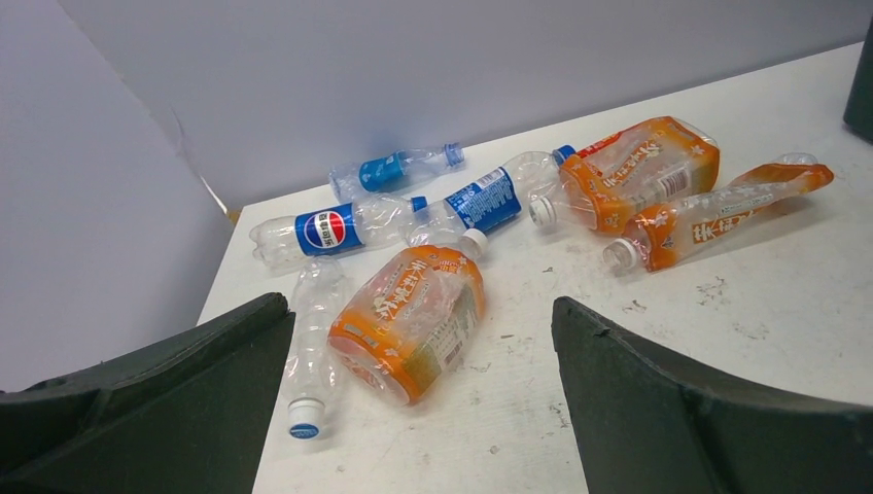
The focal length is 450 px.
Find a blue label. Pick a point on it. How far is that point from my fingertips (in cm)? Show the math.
Where the fingertips would meet: at (418, 303), depth ≈ 14.9 cm
Blue label: at (486, 205), depth ≈ 50.5 cm
Forward = object depth − fingertip depth = 50.5 − 14.9 = 35.6 cm
Right of the fingertips ≈ 6.4 cm
Down from the fingertips ≈ -7.0 cm
Straight-line distance = √(forward² + right² + down²) = √(35.6² + 6.4² + (-7.0)²) = 36.8 cm
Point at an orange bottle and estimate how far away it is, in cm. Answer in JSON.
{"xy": [405, 324], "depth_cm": 40.0}
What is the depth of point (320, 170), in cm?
71.3
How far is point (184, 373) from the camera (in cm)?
8.6
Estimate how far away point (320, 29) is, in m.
0.567
